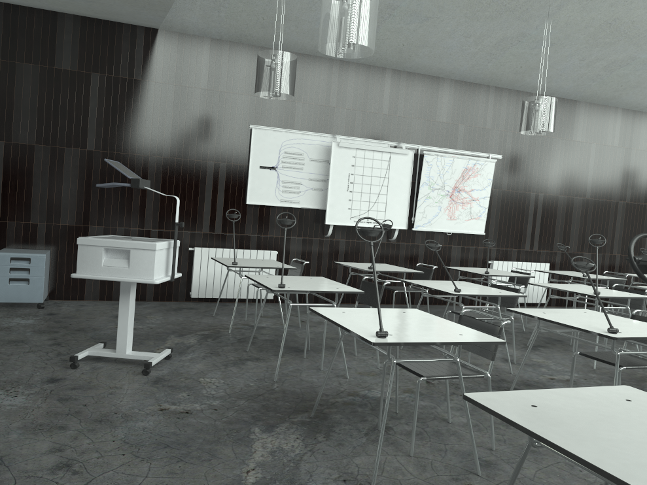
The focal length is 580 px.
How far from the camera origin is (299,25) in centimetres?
693

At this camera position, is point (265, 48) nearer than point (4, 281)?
No

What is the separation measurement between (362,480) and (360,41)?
8.21ft

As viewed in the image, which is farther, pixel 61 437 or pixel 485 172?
pixel 485 172

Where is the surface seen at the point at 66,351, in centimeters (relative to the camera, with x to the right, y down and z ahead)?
(-199, 85, 447)

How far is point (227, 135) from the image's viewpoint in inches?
284

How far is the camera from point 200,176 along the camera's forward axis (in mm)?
7121

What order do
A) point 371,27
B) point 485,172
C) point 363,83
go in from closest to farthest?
1. point 371,27
2. point 363,83
3. point 485,172

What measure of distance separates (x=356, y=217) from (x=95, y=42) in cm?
378

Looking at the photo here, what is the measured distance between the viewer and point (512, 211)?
28.8ft

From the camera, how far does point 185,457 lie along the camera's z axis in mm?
2763

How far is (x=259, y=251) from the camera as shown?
7.36 meters

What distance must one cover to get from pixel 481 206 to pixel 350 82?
2.61m

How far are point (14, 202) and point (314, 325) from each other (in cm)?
360

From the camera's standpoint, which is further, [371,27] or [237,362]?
[237,362]

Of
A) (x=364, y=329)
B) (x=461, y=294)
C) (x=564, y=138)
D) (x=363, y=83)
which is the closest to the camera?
(x=364, y=329)

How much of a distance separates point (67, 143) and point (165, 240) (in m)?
3.07

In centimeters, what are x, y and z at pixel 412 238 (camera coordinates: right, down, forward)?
(126, -5, 821)

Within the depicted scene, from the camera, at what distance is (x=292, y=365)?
15.0 feet

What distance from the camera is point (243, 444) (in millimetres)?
2970

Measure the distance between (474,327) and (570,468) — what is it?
844 millimetres

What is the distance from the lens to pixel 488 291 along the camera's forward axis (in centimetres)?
485

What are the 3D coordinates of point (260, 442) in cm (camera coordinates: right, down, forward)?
(-33, 104, 300)
